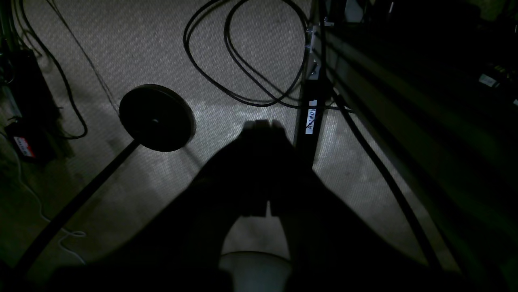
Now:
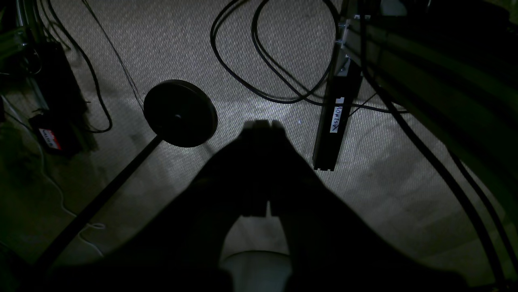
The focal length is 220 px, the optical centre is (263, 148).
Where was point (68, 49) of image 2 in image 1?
[40, 56]
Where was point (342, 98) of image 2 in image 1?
[315, 100]
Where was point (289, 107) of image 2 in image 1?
[266, 109]
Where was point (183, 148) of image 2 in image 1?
[162, 152]
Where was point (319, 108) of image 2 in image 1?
[295, 110]
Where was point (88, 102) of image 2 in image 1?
[61, 108]
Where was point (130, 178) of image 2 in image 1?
[109, 184]
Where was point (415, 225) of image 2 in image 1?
[392, 220]
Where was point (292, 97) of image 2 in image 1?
[268, 100]
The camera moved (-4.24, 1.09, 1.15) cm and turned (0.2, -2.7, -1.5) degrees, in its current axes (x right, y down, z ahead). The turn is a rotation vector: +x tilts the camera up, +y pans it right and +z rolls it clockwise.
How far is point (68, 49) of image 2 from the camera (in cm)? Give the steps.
Same point in image 1: (40, 56)
Lens distortion: small
Corrected for the turn = (40, 56) rotated by (-0.2, 2.7, 1.5) degrees = (63, 56)
Parallax in y = 56 - 49 = 7 px, too small to triangulate
Depth ≈ 76.4 cm
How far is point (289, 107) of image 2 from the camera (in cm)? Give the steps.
Same point in image 1: (266, 109)
Lens distortion: small
Corrected for the turn = (266, 109) rotated by (-0.2, 2.7, 1.5) degrees = (277, 110)
Parallax in x = 277 - 289 = -12 px
Pixels from centre = 277 - 263 = 14 px
Depth = (focal length · move right - pixels from centre · move ahead) / parallax = (220 · (-4.24) - 14 · 1.15) / (-12) = (-932.8 - 16.1) / (-12) = -948.9 / (-12) = 79.1 cm
